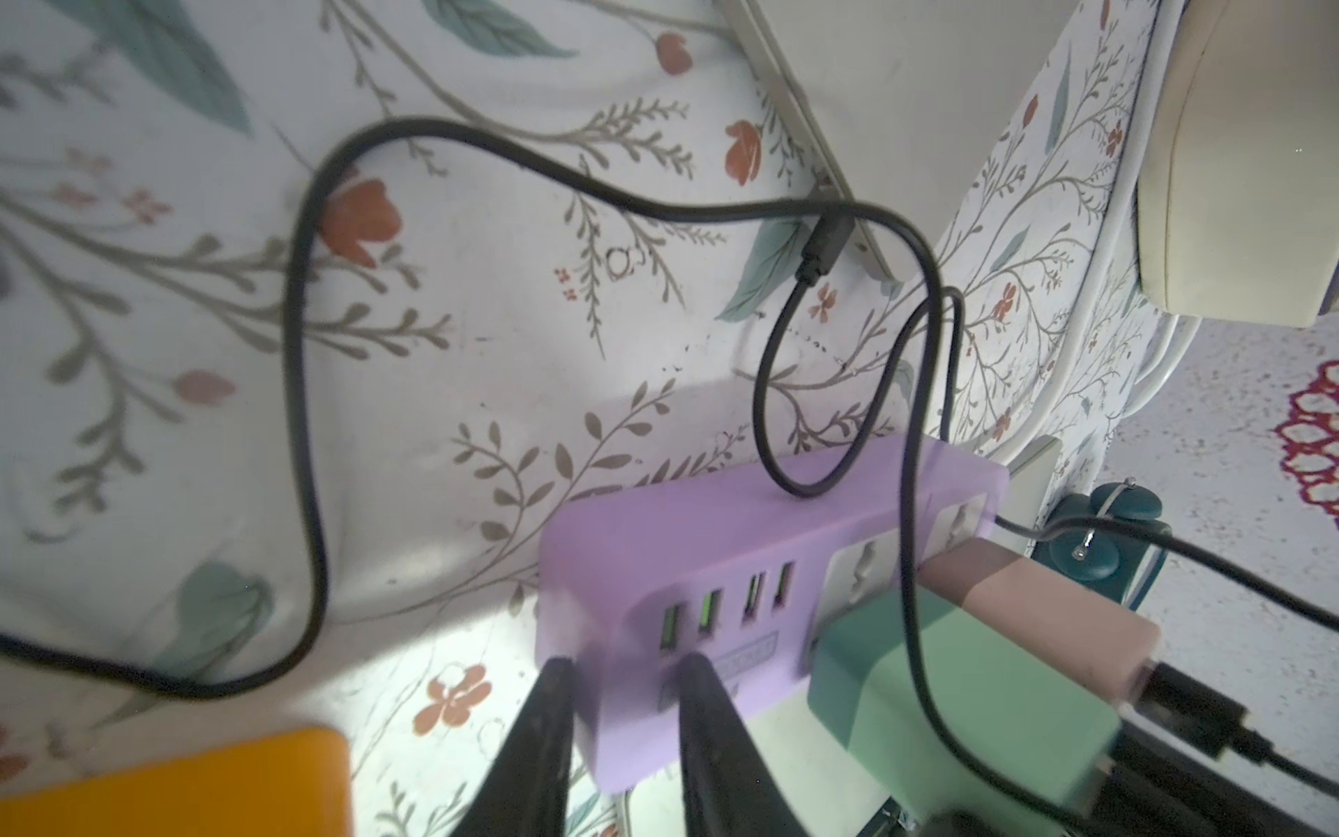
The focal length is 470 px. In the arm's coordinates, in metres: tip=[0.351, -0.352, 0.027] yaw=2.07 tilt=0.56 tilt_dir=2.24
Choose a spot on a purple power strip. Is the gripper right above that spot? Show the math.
Purple power strip: pixel (648, 550)
Going straight down, the gripper lands at: (639, 679)
Offset right in the image ≈ 0.007 m
Offset up in the image ≈ 0.023 m
Image right, in the arm's axes = (cos(yaw), sin(yaw)) = (cos(2.07), sin(2.07)) = (-0.479, 0.878)
Image up, in the arm's axes = (-sin(yaw), cos(yaw)) = (-0.878, -0.479)
Move = offset right × image right + offset up × image up = 0.007 × (-0.479, 0.878) + 0.023 × (-0.878, -0.479) = (-0.024, -0.005) m
New position = tip + move = (0.351, -0.352) + (-0.024, -0.005) = (0.327, -0.357) m
Length of the move = √((-0.024)² + (-0.005)²) = 0.025 m
Lined up (within 0.02 m)? 0.025 ≥ 0.02, so no
